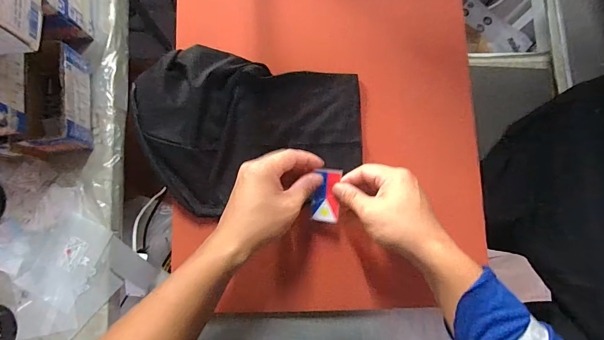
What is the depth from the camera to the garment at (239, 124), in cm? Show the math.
Edge pixels: (136, 128), (360, 128)
Actual size parallel to the image plane ≈ 29.2 cm
Apparent size = 360 - 136 = 224 px
Focal length ≈ 340 px
Depth = focal length × actual size / apparent size = 340 × 29.2 / 224 = 44.3 cm
